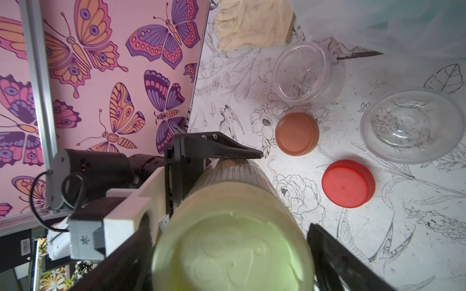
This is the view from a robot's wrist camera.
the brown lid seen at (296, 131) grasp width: 8.2 cm
